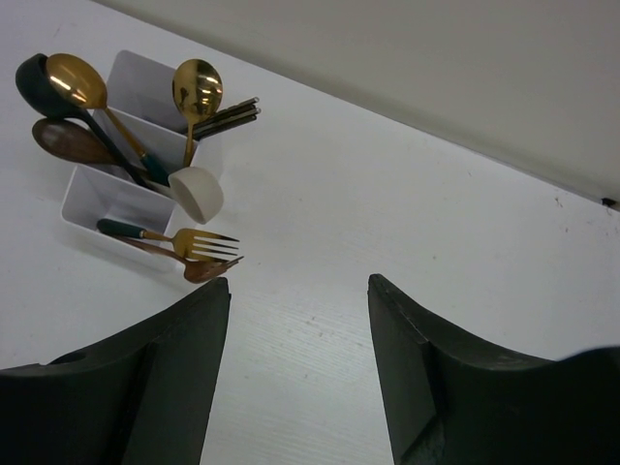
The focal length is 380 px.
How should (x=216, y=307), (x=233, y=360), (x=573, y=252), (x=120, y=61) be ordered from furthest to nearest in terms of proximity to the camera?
(x=573, y=252) → (x=233, y=360) → (x=120, y=61) → (x=216, y=307)

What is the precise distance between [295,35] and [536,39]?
0.260 meters

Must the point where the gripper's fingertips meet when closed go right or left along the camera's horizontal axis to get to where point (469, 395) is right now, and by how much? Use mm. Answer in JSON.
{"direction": "right", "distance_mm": 28}

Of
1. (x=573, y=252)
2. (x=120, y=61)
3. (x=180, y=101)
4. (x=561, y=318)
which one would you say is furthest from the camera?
(x=573, y=252)

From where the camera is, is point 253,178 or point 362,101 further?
point 362,101

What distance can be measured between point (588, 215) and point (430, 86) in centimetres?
28.4

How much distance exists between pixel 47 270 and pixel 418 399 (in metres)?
0.413

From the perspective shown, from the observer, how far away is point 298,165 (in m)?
0.466

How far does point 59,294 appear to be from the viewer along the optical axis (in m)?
0.373

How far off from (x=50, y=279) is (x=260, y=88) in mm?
325

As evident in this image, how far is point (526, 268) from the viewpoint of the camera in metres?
0.472

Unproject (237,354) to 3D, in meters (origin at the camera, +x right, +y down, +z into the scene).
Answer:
(-0.074, 0.119, 0.383)

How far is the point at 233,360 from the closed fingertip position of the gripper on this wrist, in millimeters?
264

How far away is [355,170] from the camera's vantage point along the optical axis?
47.7 cm

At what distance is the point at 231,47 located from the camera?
50.7 cm

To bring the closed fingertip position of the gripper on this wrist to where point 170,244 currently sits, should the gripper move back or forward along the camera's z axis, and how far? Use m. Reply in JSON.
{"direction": "forward", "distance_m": 0.194}

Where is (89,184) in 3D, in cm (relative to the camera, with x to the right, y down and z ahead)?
(-20.5, -4.7, 35.0)

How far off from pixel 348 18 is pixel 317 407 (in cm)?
41.2

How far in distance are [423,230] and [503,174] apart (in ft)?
0.499

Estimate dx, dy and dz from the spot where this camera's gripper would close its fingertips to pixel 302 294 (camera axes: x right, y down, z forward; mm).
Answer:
(-5, 44, 265)

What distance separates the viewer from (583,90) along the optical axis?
0.409m

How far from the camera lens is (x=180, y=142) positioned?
0.334 meters

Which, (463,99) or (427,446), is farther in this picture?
(463,99)

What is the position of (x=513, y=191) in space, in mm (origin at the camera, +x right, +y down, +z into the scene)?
(270, -59, 508)

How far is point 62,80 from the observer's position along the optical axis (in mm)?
294

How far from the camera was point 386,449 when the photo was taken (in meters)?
0.375

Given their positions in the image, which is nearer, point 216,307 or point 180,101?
point 216,307
